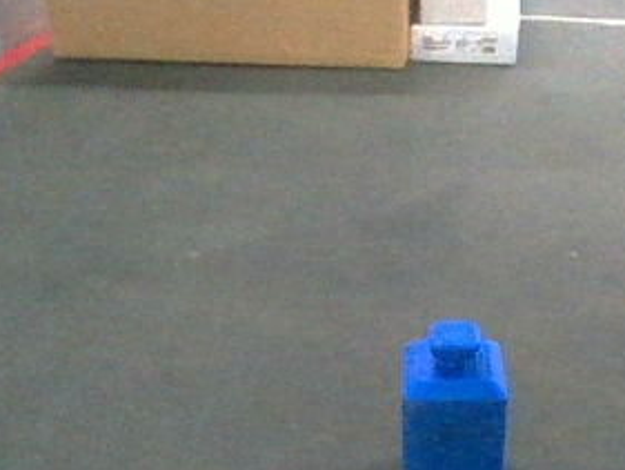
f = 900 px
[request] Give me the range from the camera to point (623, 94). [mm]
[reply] That's 1051 mm.
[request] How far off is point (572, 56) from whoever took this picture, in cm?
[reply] 122 cm, roughly.
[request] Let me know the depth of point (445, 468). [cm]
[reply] 39 cm or so.
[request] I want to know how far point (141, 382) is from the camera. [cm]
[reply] It's 53 cm away.
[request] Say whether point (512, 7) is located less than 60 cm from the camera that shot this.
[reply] no
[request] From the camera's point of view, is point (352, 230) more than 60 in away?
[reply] no
